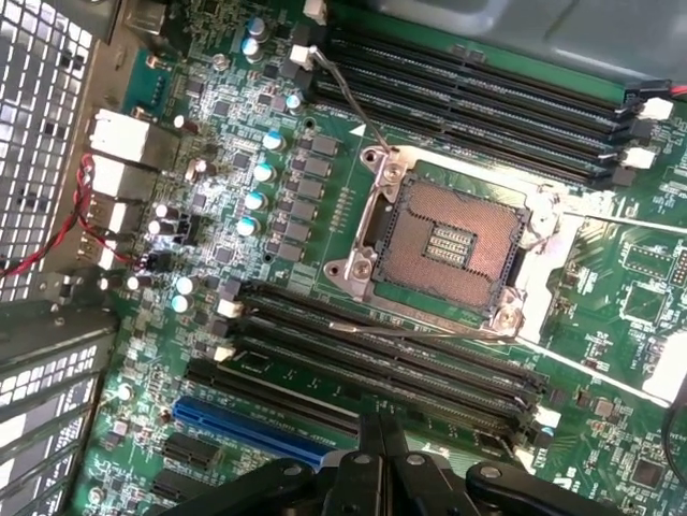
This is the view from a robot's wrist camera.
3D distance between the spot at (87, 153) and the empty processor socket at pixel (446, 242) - 16.3 centimetres
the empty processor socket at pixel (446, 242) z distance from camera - 19.7 centimetres
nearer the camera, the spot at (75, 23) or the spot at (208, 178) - The spot at (75, 23)
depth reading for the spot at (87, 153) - 17.9 centimetres
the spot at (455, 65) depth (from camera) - 18.9 centimetres
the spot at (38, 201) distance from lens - 16.6 centimetres
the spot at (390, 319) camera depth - 20.2 centimetres
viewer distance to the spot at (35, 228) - 16.9 centimetres
